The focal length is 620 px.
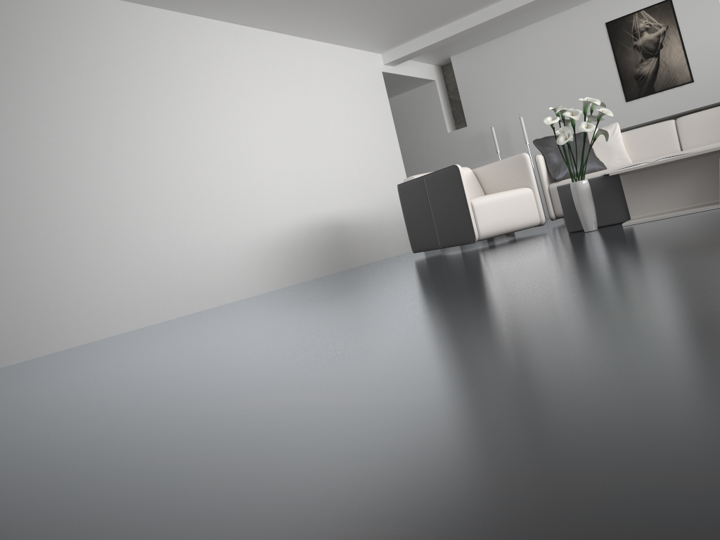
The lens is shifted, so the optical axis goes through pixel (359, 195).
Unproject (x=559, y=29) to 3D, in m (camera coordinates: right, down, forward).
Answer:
(2.52, -2.11, 7.84)

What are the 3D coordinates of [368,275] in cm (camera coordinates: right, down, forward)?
(6, 57, 440)

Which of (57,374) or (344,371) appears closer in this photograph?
(344,371)

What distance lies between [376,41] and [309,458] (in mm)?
6857

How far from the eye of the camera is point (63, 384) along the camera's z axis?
6.90 ft

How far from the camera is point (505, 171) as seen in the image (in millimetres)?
5220

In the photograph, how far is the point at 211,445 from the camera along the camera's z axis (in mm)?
937

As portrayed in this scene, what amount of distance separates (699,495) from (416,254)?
228 inches

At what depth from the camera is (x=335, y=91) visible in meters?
6.86

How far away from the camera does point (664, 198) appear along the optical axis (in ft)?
12.0

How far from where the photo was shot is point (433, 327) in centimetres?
155

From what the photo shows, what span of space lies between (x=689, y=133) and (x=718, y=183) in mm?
2196

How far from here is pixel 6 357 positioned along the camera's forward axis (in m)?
3.62

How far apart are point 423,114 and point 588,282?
7484 mm

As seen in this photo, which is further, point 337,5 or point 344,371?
point 337,5

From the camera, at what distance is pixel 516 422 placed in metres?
0.73

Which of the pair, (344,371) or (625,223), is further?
(625,223)

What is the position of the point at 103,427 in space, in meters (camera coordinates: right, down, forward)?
(-0.52, 0.47, 1.25)

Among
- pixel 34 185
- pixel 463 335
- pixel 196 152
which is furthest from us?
pixel 196 152

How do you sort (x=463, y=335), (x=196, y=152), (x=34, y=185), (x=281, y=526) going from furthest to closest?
(x=196, y=152) > (x=34, y=185) > (x=463, y=335) > (x=281, y=526)

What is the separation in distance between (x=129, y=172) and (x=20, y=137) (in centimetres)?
79

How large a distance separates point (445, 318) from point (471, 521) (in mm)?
1146

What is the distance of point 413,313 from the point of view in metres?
1.90
